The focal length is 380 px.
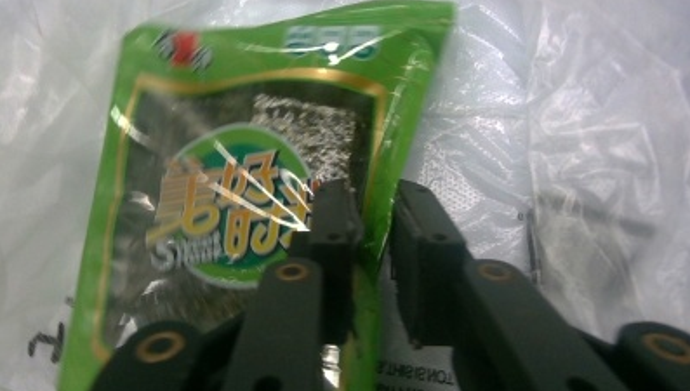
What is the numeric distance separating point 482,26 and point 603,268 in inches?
3.21

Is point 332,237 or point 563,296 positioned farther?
point 563,296

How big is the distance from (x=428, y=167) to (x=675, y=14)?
0.251 feet

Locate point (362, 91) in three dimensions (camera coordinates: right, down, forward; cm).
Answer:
(0.4, -2.7, 9.6)

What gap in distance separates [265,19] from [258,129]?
0.071m

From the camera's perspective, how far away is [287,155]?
9.9cm

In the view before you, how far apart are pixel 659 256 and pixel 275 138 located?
104mm

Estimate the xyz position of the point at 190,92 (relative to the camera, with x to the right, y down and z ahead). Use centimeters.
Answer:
(-4.6, -3.1, 11.1)

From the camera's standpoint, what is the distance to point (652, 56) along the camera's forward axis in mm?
104

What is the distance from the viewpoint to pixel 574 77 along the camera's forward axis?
111mm

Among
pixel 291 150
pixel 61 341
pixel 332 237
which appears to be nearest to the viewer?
pixel 332 237

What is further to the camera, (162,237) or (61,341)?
(61,341)

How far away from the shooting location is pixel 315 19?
0.102 metres

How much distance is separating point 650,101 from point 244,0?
146 mm

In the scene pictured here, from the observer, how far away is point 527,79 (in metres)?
0.116

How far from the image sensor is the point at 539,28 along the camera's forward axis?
11.6 cm

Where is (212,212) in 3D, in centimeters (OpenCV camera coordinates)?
(-3.6, 0.5, 10.2)

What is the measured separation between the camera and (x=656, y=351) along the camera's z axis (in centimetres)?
5.5

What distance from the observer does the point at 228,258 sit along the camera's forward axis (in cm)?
9.8

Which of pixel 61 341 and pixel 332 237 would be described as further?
pixel 61 341

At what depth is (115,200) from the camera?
0.112 m

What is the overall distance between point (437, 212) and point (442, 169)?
0.041 meters

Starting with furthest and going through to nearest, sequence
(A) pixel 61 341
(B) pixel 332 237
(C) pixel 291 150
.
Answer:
1. (A) pixel 61 341
2. (C) pixel 291 150
3. (B) pixel 332 237
